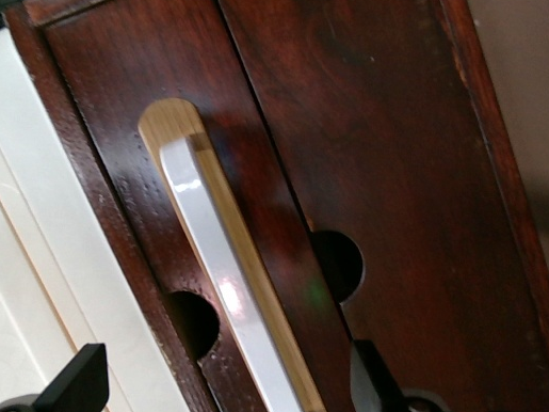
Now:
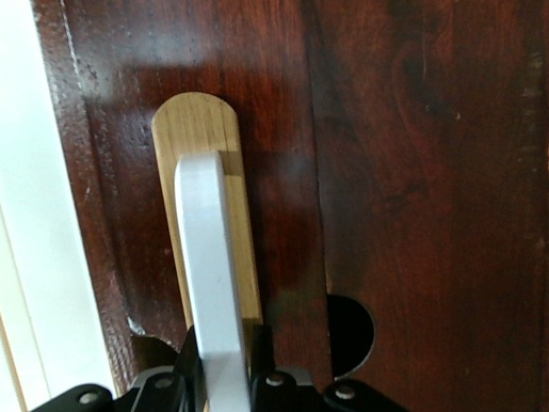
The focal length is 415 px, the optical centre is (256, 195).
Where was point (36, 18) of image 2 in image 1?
[32, 78]
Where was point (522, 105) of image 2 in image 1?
[422, 35]
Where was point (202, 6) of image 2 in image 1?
[150, 35]
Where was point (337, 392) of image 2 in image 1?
on the gripper
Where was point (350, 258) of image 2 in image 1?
[321, 197]
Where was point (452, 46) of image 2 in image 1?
[348, 7]
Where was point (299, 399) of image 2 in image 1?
on the gripper
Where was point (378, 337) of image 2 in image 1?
[366, 258]
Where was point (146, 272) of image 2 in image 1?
[163, 250]
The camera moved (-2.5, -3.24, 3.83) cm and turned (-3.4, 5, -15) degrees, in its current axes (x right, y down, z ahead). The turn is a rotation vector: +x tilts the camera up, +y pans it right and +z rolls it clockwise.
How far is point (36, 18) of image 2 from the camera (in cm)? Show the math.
In image 1: (32, 78)
Lens distortion: small
Without the rotation = (32, 78) rotated by (3.4, -5, 15) degrees = (22, -19)
Shift in y = -19 - 18 = -37 px
Pixels from centre = -19 - 195 = -214 px
Depth = (focal length × move down - pixels from centre × move ahead) / shift = (415 × (-3.24) - (-214) × 3.83) / (-37) = (-1344.6 - (-819.62)) / (-37) = -524.98 / (-37) = 14.2 cm
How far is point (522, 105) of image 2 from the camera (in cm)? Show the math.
In image 1: (422, 35)
Lens distortion: small
Without the rotation = (422, 35) rotated by (3.4, -5, 15) degrees = (423, 56)
Shift in x = 423 - 522 = -99 px
Pixels from centre = 423 - 256 = 167 px
Depth = (focal length × move right - pixels from centre × move ahead) / shift = (415 × (-2.5) - 167 × 3.83) / (-99) = (-1037.5 - 639.61) / (-99) = -1677.11 / (-99) = 16.9 cm
